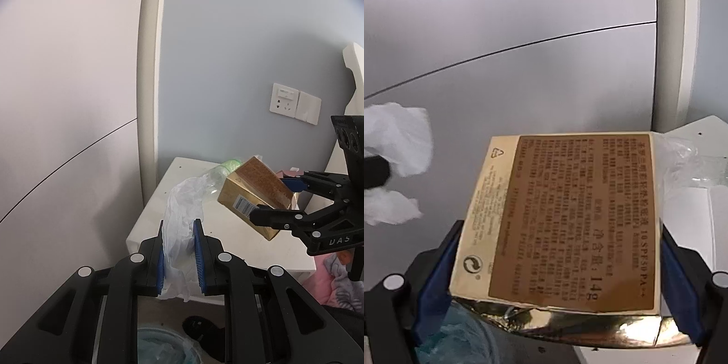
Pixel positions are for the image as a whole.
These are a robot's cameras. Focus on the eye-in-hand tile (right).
Before I do anything, I need to know how wide the brown label seen at (568, 223) is.
(a) 1.3 inches (b) 7.7 inches (c) 4.2 inches (d) 2.3 inches

(d) 2.3 inches

